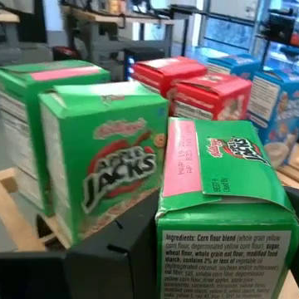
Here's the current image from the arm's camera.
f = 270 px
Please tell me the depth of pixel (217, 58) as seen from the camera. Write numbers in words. Thirty-two centimetres.
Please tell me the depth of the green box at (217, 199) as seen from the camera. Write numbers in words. Seven centimetres.
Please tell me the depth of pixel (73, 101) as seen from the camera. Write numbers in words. Sixteen centimetres.
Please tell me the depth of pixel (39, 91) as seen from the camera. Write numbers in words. Nineteen centimetres.
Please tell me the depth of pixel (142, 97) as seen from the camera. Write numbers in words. Eighteen centimetres.
